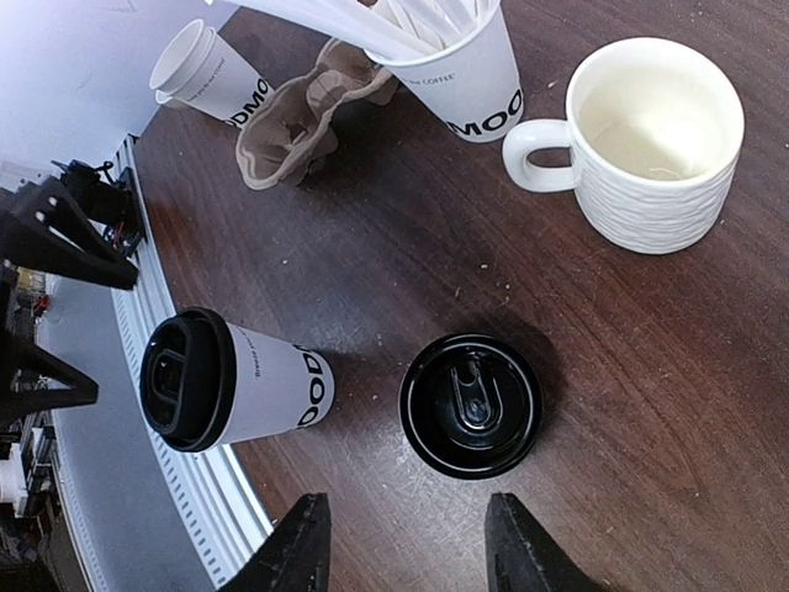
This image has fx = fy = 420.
The planar move that aligns the end effector with the cup at 654,130 is 159 mm right and 94 mm up.
Ignoring sideways offset, the black lid at 470,394 is ahead of the fingertips along the gripper's pointing direction by 143 mm.
To bring the tool in line with the black lid at 470,394, nudge it right.
Only counting the approach direction, the cup at 654,130 is forward of the fingertip plane by 180 mm.
